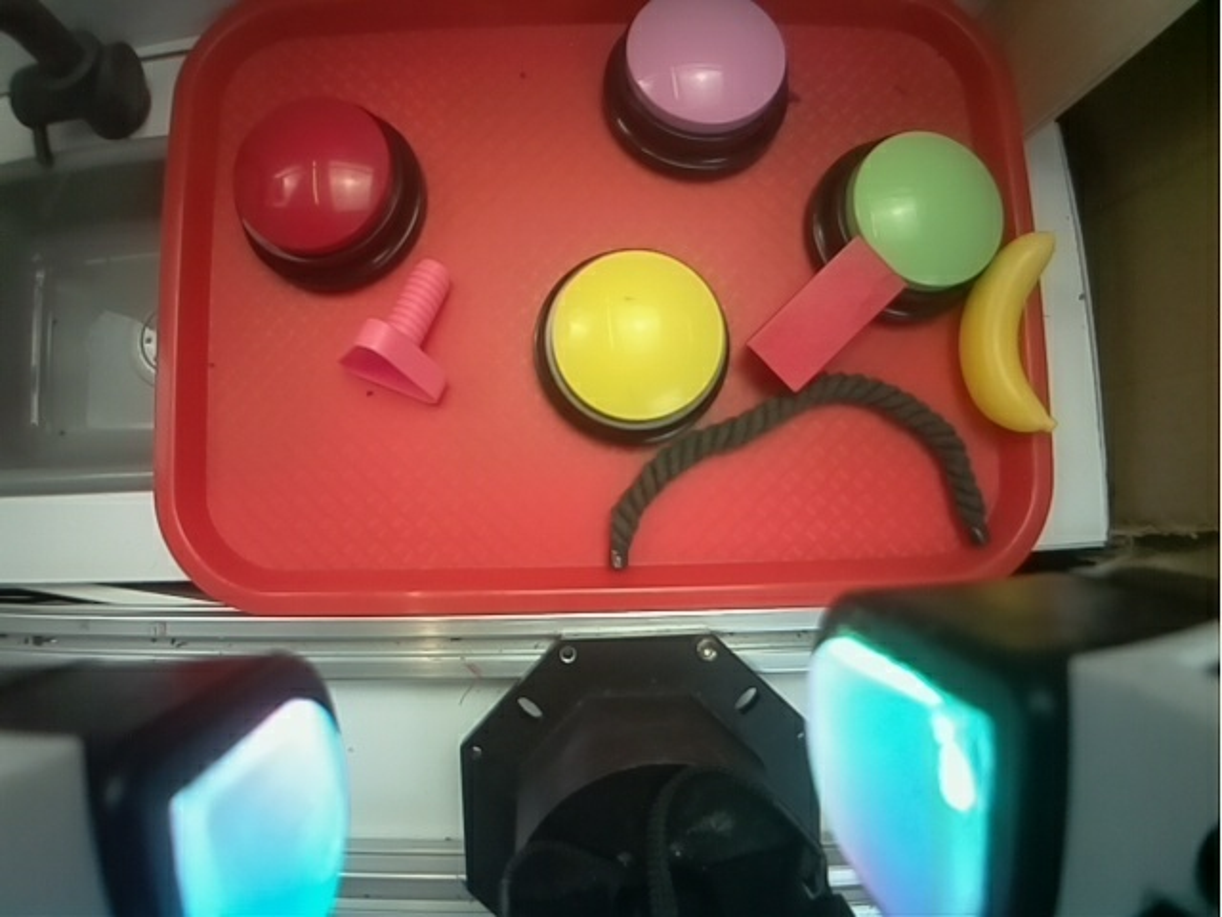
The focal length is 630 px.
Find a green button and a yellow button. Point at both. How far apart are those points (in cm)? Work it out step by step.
Green button: pixel (925, 207), depth ≈ 26.9 cm
Yellow button: pixel (634, 337), depth ≈ 26.7 cm
Difference across the image ≈ 14.2 cm
Depth difference = 26.9 − 26.7 = 0.2 cm
Total distance = √(difference across the image² + depth difference²) = √(14.2² + 0.2²) = 14.2 cm
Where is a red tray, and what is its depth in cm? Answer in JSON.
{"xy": [210, 514], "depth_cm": 29.6}
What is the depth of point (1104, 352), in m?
0.30
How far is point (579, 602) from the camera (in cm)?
28.7
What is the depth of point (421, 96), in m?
0.31
